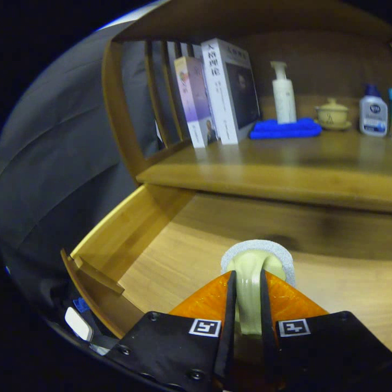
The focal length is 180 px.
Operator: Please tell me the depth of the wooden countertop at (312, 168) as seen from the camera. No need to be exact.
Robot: It's 17 cm away.
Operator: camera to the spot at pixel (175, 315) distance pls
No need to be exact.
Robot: Around 7 cm.
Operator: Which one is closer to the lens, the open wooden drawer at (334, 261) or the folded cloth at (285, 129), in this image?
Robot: The open wooden drawer is closer.
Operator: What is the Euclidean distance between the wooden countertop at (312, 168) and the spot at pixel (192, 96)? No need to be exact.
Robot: Best guess: 27 cm.
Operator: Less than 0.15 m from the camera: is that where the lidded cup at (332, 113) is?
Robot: No
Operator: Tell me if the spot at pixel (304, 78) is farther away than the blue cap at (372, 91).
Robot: Yes
